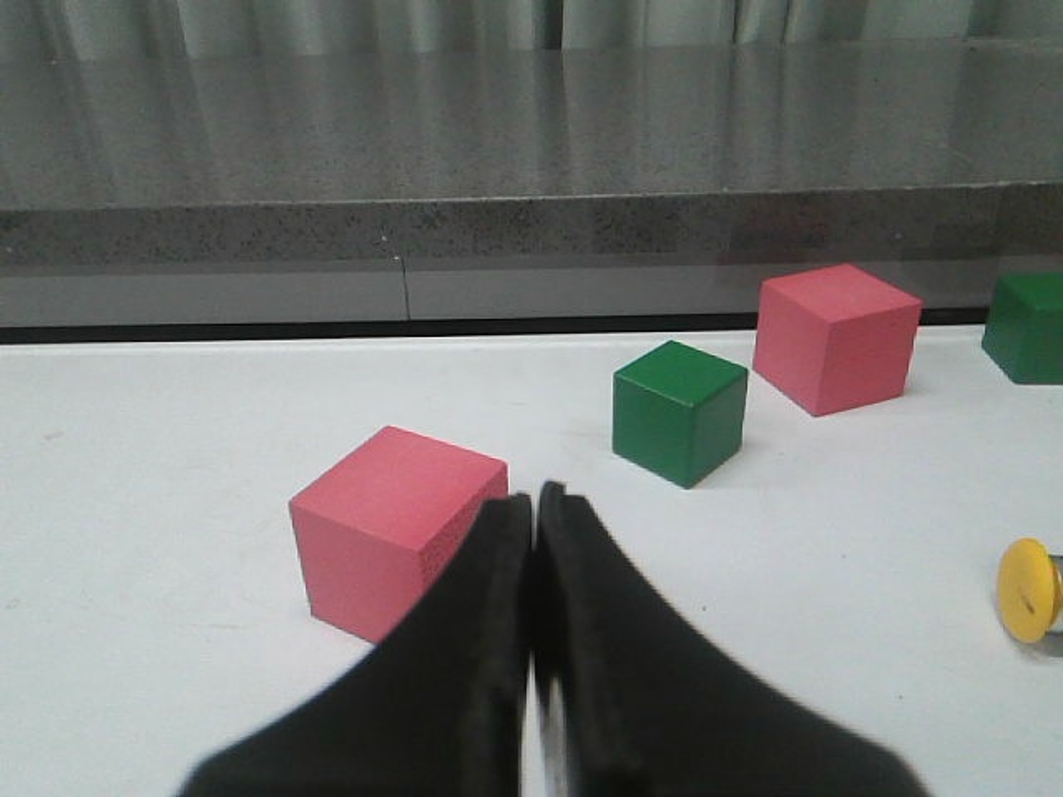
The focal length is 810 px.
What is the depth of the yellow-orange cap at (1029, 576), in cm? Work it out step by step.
Physical size ≈ 3.8 cm
Edge pixels: (1029, 538), (1029, 641)
Size in the image = 641 − 538 = 103 px
Depth = focal length × physical size ÷ size in the image = 810 × 3.8 ÷ 103 = 29.9 cm
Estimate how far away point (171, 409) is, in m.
0.493
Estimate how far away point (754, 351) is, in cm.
49.9
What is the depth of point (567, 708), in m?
0.079
